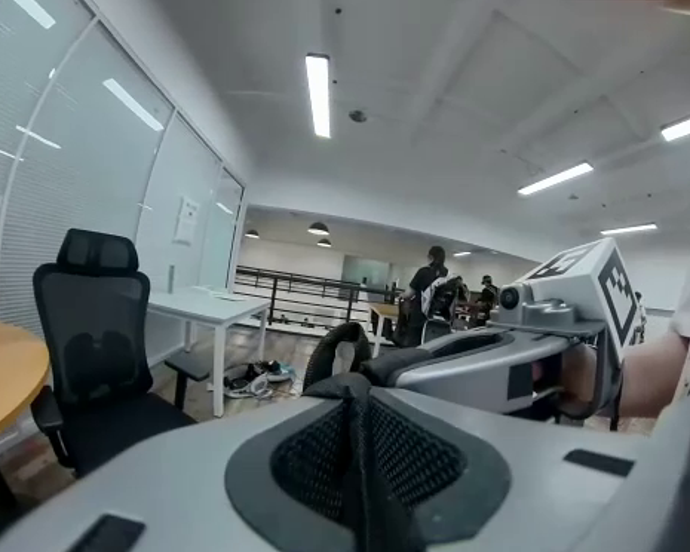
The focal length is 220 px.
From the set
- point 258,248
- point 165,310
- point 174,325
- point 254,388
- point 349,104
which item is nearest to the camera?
point 165,310

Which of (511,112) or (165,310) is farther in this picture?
(511,112)

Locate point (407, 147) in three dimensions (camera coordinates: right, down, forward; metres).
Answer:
(1.057, -2.247, 3.507)

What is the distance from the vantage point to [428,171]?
3.603 metres

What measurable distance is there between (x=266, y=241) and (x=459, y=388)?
5.084 m

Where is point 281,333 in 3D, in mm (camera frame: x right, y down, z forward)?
(-1091, 967, 3686)

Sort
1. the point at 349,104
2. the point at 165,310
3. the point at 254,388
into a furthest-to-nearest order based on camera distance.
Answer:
the point at 349,104 → the point at 254,388 → the point at 165,310

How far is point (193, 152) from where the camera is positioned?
1.939m

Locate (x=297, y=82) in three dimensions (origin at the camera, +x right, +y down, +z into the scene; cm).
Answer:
(-60.9, -236.1, 223.0)

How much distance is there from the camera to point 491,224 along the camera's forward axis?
12.050 ft

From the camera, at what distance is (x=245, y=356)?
2571 mm

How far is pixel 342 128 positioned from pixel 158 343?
3.839m

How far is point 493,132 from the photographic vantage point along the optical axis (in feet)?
8.700

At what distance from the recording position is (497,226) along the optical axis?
367.5 centimetres

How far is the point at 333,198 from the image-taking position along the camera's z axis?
3599mm

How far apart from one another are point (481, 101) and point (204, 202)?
3.727 metres

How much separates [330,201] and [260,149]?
1563 millimetres

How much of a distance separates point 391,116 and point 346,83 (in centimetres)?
83.2

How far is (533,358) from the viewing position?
0.313 ft

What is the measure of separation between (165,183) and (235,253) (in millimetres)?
1896

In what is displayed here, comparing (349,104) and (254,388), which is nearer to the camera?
(254,388)

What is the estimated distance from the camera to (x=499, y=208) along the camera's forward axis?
143.85 inches

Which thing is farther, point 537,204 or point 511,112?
point 537,204
